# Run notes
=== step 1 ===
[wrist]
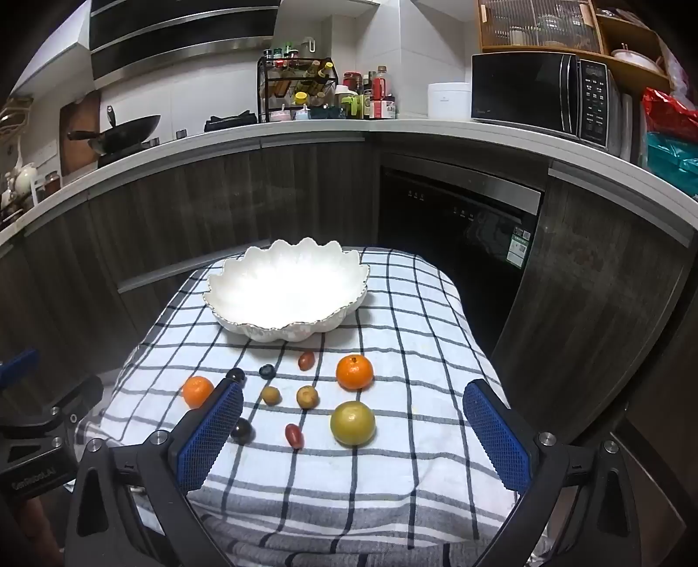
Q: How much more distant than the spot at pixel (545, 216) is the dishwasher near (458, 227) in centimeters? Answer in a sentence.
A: Behind the spot at pixel (545, 216), at a greater camera distance, sits the dishwasher near (458, 227), by 23.3 centimeters.
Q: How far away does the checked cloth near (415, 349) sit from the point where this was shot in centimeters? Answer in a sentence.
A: The range from the camera to the checked cloth near (415, 349) is 37.8 centimeters.
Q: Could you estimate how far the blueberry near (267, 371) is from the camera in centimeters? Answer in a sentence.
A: The range from the camera to the blueberry near (267, 371) is 33.6 centimeters.
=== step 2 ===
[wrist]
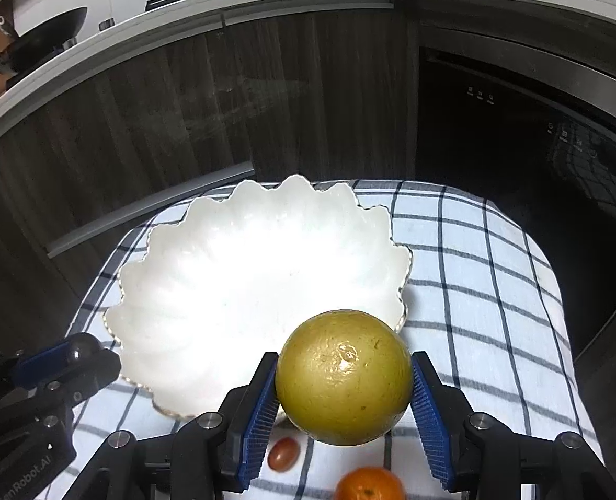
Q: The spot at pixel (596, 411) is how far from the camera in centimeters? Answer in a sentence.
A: The depth of the spot at pixel (596, 411) is 33.6 centimeters.
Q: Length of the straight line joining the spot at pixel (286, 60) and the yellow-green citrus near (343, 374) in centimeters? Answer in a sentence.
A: Measured point to point, the spot at pixel (286, 60) and the yellow-green citrus near (343, 374) are 64.4 centimeters apart.
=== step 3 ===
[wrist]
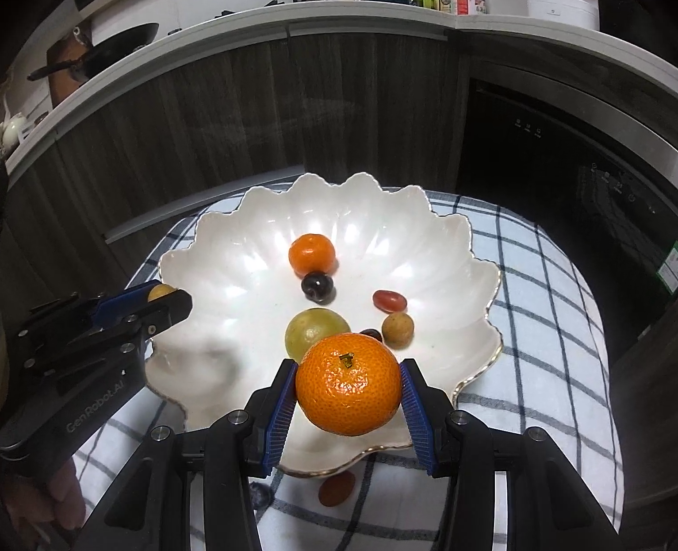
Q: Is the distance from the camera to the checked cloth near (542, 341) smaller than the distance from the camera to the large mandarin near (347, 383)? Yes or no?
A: no
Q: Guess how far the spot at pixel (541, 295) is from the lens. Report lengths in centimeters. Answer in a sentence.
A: The distance between the lens and the spot at pixel (541, 295) is 23.0 centimeters.
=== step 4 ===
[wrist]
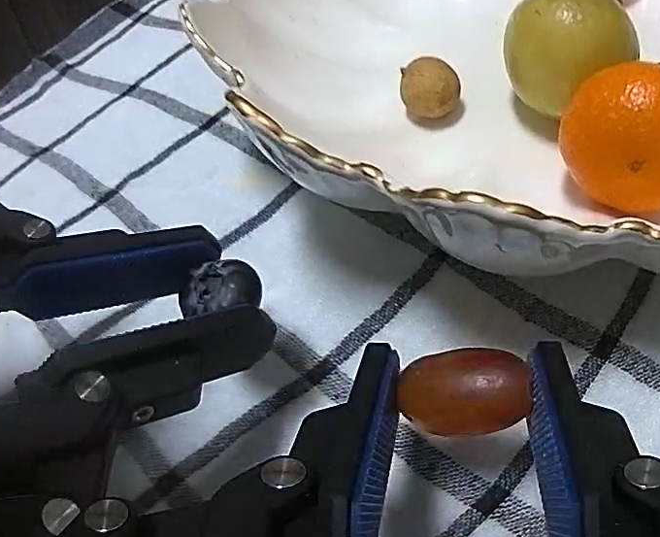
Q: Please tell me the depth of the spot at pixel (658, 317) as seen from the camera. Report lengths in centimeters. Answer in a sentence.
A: Along the camera's viewing axis, the spot at pixel (658, 317) is 15.4 centimeters out.
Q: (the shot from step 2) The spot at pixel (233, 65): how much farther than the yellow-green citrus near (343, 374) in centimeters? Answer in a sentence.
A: The spot at pixel (233, 65) sits deeper in the scene than the yellow-green citrus near (343, 374), by 46.4 centimeters.
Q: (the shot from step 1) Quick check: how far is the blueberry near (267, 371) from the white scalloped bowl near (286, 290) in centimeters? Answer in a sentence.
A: A string stretched from the blueberry near (267, 371) to the white scalloped bowl near (286, 290) would measure 20.4 centimeters.
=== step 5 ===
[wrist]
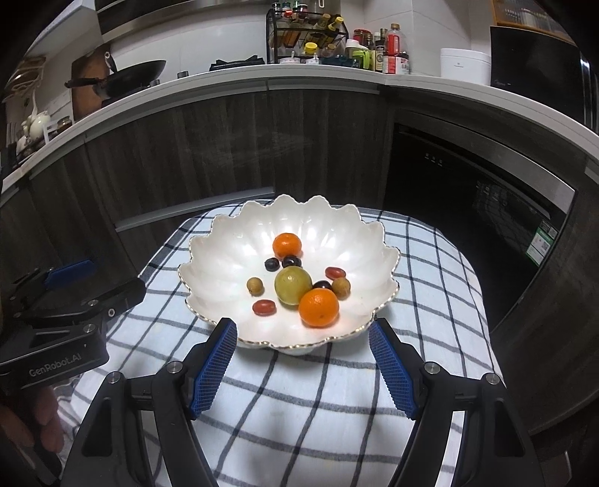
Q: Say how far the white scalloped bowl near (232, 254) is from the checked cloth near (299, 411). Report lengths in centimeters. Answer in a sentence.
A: The checked cloth near (299, 411) lies at a distance from the white scalloped bowl near (232, 254) of about 25.2 centimeters.
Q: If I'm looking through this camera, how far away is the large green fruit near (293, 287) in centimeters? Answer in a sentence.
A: The large green fruit near (293, 287) appears at a camera distance of 26.5 centimeters.
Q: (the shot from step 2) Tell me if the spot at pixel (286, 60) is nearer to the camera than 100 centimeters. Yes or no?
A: yes
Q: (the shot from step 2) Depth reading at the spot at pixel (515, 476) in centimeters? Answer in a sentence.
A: The spot at pixel (515, 476) has a depth from the camera of 4.2 centimeters.
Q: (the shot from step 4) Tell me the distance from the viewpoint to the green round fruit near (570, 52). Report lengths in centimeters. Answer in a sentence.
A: In camera coordinates, the green round fruit near (570, 52) has a depth of 16.2 centimeters.
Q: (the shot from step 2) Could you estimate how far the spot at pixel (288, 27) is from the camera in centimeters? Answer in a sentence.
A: In camera coordinates, the spot at pixel (288, 27) has a depth of 52.5 centimeters.
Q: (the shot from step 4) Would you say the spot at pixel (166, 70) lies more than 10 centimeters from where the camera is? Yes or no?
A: yes
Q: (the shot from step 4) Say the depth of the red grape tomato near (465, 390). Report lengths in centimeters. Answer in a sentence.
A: The camera is separated from the red grape tomato near (465, 390) by 11.0 centimeters.
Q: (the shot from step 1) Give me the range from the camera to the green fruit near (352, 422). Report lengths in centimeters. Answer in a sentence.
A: The distance from the camera to the green fruit near (352, 422) is 24.5 centimeters.
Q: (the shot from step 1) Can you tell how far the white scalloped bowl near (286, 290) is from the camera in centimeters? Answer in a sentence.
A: Looking through the camera, the white scalloped bowl near (286, 290) is about 50.5 centimeters away.
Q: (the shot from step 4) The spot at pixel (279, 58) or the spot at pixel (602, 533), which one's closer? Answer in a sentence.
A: Comparing the spot at pixel (602, 533) and the spot at pixel (279, 58), the smaller distance from the camera belongs to the spot at pixel (602, 533).
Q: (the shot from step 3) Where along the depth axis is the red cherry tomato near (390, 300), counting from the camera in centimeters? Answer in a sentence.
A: Relative to the camera, the red cherry tomato near (390, 300) sits at a depth of 22.4 centimeters.
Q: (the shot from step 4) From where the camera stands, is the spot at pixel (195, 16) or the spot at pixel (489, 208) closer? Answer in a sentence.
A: Weighing the spot at pixel (195, 16) against the spot at pixel (489, 208) for camera distance, the nearer is the spot at pixel (489, 208).
